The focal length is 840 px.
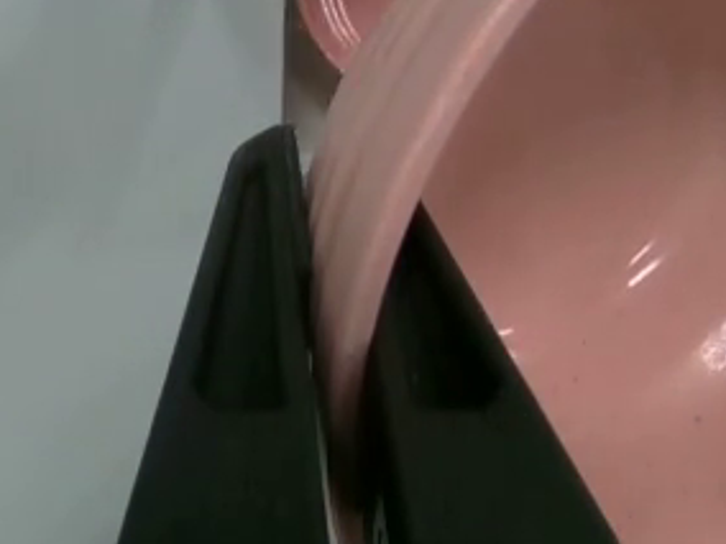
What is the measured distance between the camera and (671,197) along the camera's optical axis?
0.17 meters

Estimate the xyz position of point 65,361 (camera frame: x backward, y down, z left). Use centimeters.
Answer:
(-31.4, 3.5, 11.5)

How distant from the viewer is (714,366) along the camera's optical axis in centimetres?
17.9

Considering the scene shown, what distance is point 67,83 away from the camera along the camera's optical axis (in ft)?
0.75

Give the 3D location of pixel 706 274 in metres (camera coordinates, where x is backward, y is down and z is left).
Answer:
(-0.177, 0.000, -0.068)

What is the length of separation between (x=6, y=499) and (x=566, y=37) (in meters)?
0.30

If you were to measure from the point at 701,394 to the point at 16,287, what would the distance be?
0.664 feet

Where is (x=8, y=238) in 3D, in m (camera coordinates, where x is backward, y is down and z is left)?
(-0.249, -0.010, 0.110)

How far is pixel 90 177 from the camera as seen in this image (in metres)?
0.26

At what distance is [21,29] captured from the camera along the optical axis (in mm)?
206

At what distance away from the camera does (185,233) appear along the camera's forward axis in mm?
325

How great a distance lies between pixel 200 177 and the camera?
0.31 meters

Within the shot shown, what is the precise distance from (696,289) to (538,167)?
4.7 centimetres

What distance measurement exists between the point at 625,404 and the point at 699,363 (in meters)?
0.02

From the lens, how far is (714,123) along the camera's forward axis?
0.17 m

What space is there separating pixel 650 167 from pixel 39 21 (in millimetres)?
153

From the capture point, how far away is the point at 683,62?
0.519 ft

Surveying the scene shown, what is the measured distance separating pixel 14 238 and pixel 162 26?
0.266 ft
